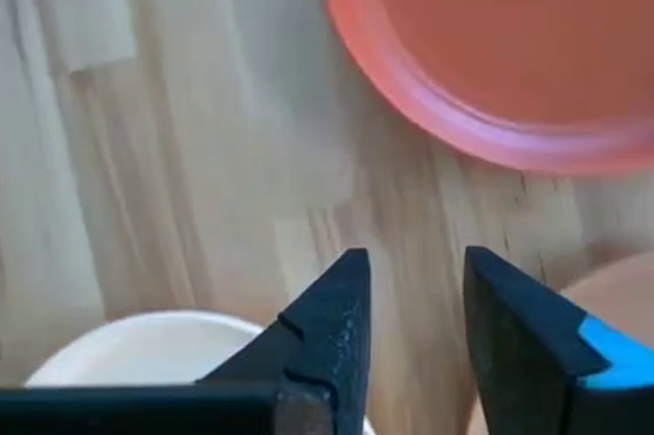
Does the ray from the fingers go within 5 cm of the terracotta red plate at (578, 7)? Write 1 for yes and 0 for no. 0
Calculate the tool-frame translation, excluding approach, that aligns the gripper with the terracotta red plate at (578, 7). 8.0 cm to the right; 4.1 cm up
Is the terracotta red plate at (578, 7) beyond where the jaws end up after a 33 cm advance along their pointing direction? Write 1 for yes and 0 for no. 0
